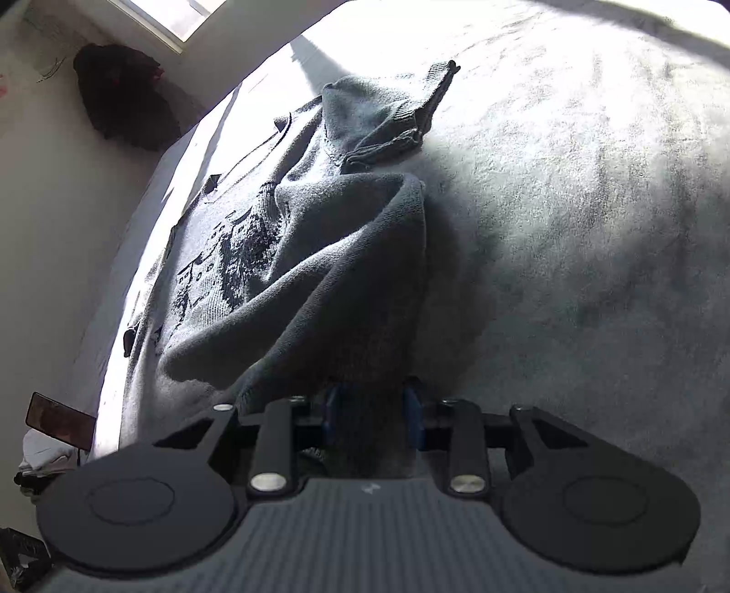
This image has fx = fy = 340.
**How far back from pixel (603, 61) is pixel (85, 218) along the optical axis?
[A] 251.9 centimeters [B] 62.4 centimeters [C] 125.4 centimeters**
[C] 125.4 centimeters

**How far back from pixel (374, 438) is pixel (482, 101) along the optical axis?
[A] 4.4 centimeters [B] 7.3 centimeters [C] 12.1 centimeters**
[B] 7.3 centimeters

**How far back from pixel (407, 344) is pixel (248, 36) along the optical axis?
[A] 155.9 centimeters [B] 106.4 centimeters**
[A] 155.9 centimeters

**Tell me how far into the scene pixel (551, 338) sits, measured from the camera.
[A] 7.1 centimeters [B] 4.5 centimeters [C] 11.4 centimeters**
[C] 11.4 centimeters

